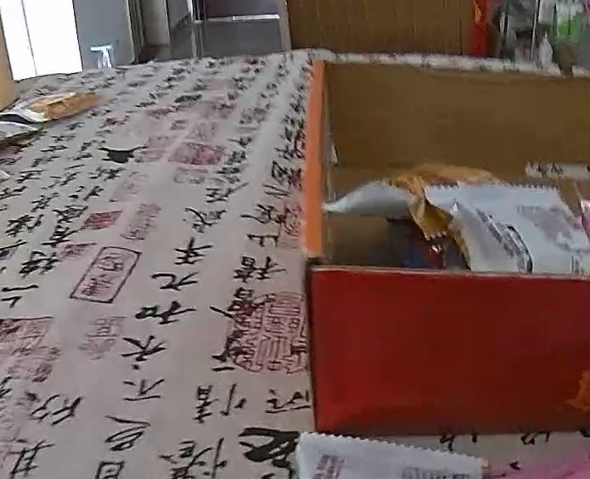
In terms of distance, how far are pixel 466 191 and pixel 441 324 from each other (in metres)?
0.082

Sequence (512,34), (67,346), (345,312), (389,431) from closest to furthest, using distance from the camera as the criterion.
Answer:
(345,312) < (389,431) < (67,346) < (512,34)

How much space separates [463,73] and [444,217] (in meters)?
0.162

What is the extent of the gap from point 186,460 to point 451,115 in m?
0.266

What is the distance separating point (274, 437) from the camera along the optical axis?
0.695ft

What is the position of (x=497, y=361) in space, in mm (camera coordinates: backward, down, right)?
(-185, 36, 62)

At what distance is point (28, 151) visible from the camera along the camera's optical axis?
1.531ft

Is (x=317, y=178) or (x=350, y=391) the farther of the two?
(x=317, y=178)

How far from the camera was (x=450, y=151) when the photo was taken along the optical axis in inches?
15.39

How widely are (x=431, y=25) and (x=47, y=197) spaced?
0.955 metres

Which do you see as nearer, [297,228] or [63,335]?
[63,335]

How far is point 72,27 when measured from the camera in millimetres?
2559

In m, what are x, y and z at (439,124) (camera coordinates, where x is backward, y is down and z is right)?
(-0.382, -0.073, 0.088)

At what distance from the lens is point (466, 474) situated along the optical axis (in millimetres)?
188

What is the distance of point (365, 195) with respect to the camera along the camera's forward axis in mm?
275

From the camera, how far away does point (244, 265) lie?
1.006ft

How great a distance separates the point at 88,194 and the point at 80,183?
0.065 ft

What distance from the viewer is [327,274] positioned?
173 millimetres

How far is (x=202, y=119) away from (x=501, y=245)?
0.322m

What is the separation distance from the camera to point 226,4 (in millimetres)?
4523

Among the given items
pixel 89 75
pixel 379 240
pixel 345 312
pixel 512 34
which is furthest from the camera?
pixel 512 34

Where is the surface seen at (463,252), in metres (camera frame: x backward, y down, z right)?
(-0.226, 0.004, 0.061)

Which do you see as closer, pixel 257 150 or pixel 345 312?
pixel 345 312
